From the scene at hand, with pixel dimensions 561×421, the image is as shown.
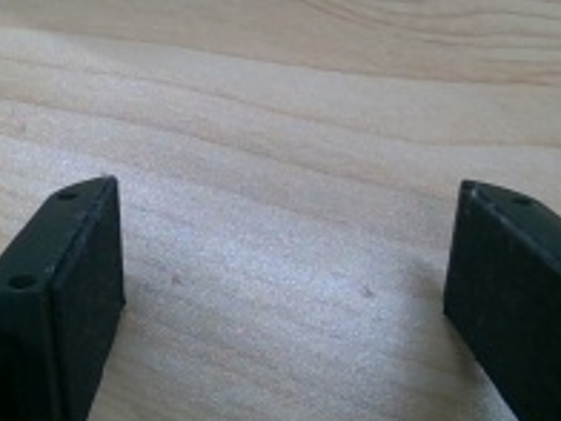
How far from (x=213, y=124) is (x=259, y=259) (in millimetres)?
31

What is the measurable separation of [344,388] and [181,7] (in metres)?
0.091

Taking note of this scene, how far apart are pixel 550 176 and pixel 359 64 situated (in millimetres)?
45

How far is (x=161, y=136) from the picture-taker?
4.85 inches

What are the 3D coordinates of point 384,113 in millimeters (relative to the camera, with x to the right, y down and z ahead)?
(21, -20, 130)

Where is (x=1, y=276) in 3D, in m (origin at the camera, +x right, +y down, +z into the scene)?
(-0.031, 0.007, 0.066)

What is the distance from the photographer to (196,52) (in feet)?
0.440

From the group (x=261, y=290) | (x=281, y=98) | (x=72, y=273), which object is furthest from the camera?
(x=281, y=98)

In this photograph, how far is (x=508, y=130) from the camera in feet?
0.429

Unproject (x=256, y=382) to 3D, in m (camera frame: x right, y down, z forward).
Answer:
(-0.004, 0.028, 0.102)

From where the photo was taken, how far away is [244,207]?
11.7cm

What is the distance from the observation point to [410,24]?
143 mm

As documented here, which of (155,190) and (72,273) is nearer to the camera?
(72,273)

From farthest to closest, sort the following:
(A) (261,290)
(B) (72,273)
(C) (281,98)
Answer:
(C) (281,98) > (A) (261,290) > (B) (72,273)

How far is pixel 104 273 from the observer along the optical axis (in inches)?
3.36

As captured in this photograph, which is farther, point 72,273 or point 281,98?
point 281,98

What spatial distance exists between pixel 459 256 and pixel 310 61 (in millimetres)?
60

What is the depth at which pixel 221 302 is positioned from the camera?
0.108 meters

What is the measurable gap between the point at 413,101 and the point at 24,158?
0.080 metres

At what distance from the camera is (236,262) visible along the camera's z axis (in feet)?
0.367

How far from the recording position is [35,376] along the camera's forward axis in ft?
0.218

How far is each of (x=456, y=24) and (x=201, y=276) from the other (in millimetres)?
84

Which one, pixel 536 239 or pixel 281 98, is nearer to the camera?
pixel 536 239
